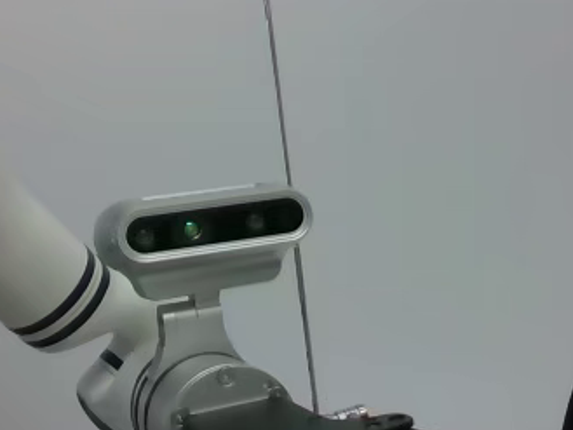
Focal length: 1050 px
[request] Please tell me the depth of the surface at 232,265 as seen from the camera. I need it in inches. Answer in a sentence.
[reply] The surface at 232,265 has a depth from the camera of 20.8 inches.
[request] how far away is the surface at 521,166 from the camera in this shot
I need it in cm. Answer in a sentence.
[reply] The camera is separated from the surface at 521,166 by 90.3 centimetres.
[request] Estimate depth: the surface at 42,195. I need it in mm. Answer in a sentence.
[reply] Measured from the camera, the surface at 42,195 is 854 millimetres away.
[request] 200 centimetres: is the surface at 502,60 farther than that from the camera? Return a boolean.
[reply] false
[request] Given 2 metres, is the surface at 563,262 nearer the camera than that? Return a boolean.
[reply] true
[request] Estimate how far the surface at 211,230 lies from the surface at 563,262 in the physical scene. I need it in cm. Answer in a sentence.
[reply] The distance separating the surface at 563,262 and the surface at 211,230 is roughly 48.1 centimetres.
